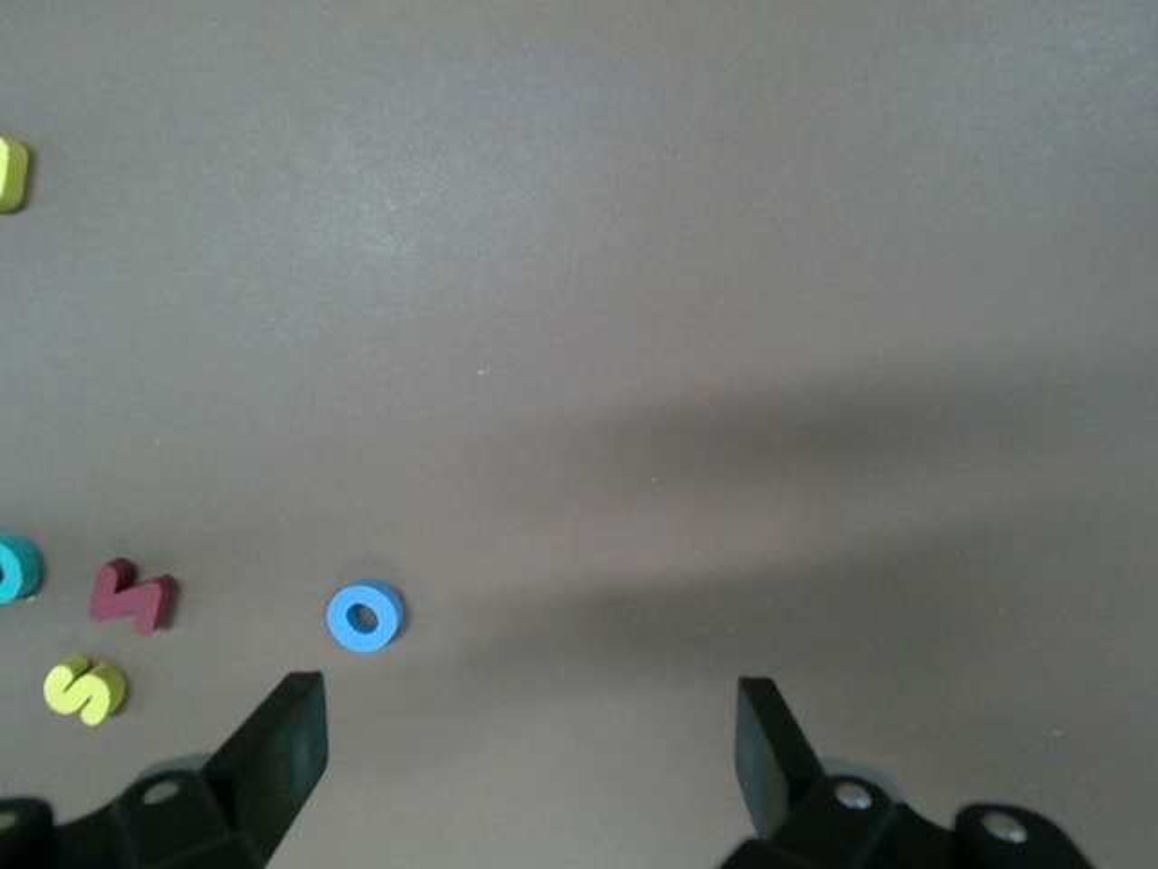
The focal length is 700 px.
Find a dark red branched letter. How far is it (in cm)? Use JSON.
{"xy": [136, 594], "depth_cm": 24.6}
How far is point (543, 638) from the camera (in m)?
0.250
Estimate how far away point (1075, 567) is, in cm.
23.7
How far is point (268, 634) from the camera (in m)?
0.255
